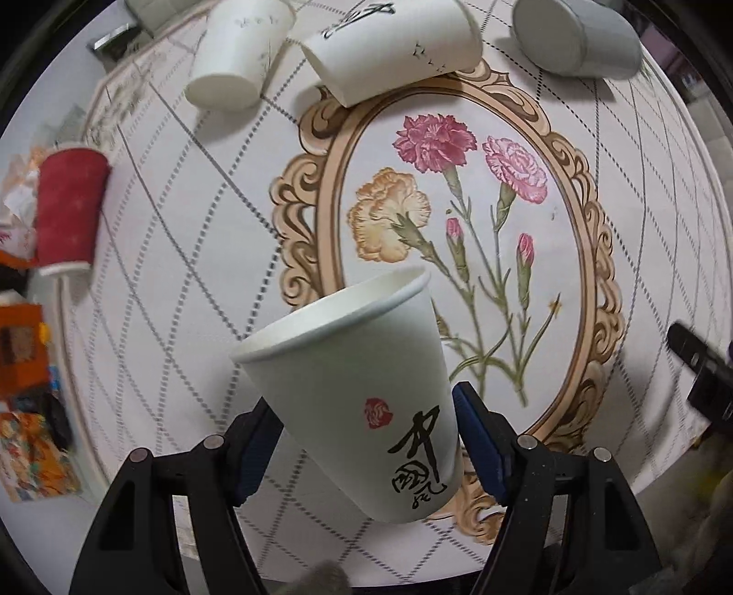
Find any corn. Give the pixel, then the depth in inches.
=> no corn visible
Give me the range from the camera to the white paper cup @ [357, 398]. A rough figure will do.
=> 3 inches
